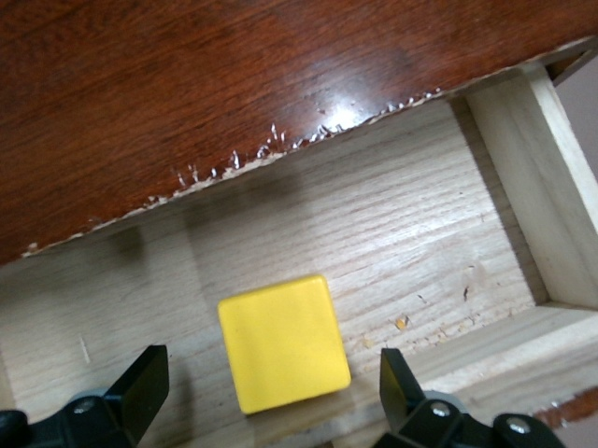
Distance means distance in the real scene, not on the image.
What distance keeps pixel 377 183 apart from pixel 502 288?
0.09 m

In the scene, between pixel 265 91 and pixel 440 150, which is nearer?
pixel 265 91

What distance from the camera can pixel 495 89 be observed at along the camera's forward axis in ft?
0.62

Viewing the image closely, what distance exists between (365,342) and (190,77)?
0.16m

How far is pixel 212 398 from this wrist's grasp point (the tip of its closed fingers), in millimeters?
66

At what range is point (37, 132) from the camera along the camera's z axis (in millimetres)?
128

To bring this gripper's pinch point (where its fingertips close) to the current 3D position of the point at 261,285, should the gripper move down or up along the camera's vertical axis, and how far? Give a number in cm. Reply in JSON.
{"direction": "up", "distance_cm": 2.6}

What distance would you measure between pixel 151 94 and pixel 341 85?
0.223 feet

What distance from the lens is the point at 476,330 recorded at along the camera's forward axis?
20.4 centimetres

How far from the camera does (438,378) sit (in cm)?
16.8

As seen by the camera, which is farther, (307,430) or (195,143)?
(307,430)

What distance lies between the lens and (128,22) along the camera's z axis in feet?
0.43

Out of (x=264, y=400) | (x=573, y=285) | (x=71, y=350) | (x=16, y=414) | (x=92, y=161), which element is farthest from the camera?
(x=71, y=350)

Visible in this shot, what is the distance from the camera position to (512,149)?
0.19 m

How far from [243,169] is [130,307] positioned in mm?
131

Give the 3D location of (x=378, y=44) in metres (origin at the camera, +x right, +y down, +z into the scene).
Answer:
(0.028, -0.066, 0.130)

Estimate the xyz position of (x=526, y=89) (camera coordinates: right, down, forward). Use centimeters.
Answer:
(10.5, -6.4, 16.7)

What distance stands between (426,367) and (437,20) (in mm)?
157

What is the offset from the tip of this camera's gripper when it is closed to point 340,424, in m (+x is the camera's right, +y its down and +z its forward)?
(0.029, 0.031, 0.000)

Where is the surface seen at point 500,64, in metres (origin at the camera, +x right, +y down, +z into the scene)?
(0.071, -0.057, 0.128)

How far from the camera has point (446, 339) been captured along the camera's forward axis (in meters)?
0.20

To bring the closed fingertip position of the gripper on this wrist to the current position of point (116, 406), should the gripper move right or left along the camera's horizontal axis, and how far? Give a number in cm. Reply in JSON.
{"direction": "left", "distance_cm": 4.8}

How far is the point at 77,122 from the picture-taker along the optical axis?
128 millimetres

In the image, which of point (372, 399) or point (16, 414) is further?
point (372, 399)

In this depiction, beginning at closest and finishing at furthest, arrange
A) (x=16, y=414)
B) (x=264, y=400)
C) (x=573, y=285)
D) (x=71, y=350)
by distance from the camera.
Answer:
1. (x=16, y=414)
2. (x=264, y=400)
3. (x=573, y=285)
4. (x=71, y=350)

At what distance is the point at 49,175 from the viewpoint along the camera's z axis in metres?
0.13

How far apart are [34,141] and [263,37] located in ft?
0.30
